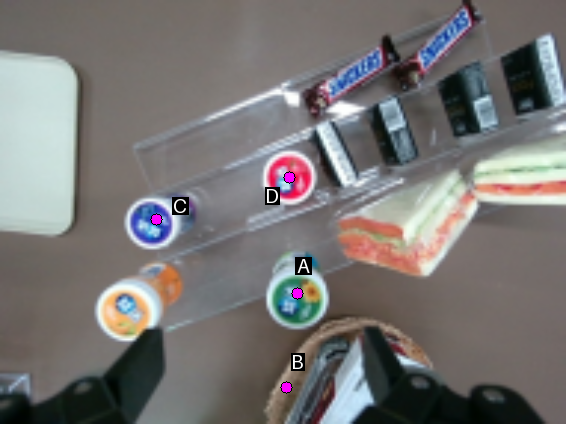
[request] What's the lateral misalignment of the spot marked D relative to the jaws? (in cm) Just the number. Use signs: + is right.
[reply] +1.1
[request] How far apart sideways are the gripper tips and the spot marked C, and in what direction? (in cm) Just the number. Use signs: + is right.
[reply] -12.7
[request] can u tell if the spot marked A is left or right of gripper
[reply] right
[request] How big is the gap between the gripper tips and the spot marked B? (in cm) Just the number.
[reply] 42.4
